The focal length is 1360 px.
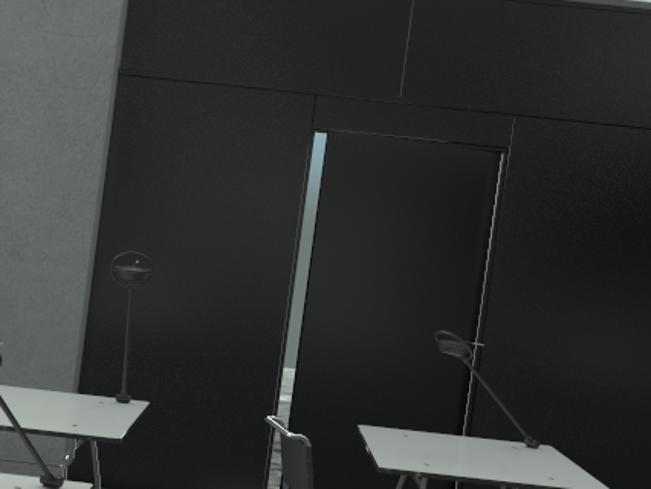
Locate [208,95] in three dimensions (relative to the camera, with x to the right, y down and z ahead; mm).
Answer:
(-558, -708, 6437)

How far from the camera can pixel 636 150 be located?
21.4 ft

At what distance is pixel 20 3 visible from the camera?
20.3 ft

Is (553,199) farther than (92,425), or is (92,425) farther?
(553,199)

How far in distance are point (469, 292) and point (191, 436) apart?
1.50 meters

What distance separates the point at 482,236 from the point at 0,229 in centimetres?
227

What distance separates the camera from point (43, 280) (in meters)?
6.18

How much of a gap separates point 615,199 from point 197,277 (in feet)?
6.56

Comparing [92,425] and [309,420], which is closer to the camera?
[92,425]

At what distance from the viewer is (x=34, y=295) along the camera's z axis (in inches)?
243

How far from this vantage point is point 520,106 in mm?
6483

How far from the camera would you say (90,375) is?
6.42 metres

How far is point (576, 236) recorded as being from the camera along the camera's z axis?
21.4 ft

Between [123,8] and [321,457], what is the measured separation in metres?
2.29

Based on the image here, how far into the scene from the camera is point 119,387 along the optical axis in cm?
643

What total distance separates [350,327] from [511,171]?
1.07 meters

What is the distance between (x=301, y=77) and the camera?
6.44m

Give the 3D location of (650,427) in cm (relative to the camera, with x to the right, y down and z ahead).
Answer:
(153, 87, 655)

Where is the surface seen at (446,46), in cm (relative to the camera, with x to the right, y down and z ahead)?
(57, -93, 647)

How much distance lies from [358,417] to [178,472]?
0.91 metres

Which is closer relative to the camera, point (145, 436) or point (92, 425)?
point (92, 425)
